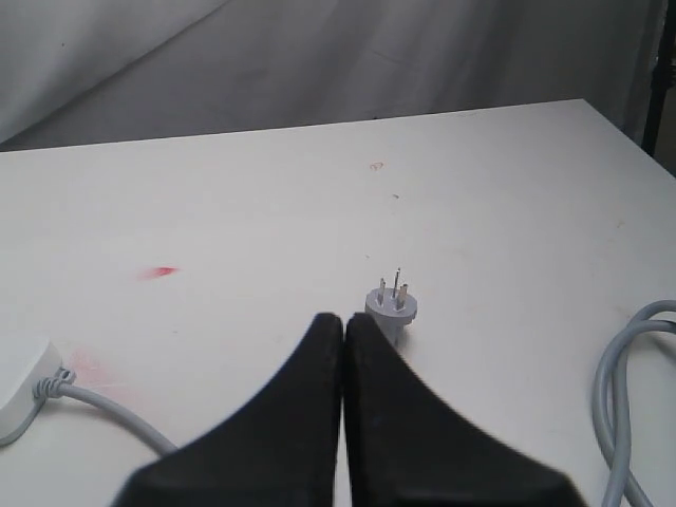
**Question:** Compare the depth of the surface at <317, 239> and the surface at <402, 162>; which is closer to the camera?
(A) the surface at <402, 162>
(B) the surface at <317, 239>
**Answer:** B

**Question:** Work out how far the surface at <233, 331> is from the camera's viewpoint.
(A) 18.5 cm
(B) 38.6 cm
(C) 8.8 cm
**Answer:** B

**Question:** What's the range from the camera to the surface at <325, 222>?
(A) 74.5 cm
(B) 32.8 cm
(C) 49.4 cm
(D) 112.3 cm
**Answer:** C

